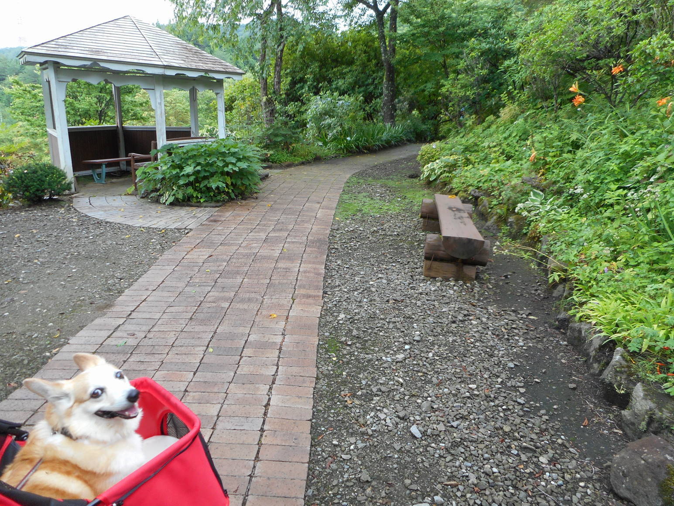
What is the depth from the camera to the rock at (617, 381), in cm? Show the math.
Opposite edges: (625, 350), (606, 400)
Actual span across the line of sight ≈ 35.0 cm
Span in pixels = √((625 - 606)² + (400 - 350)²) = 53 px
Focal length ≈ 460 px
Depth = focal length · actual span / span in pixels = 460 · 35.0 / 53 = 303.8 cm
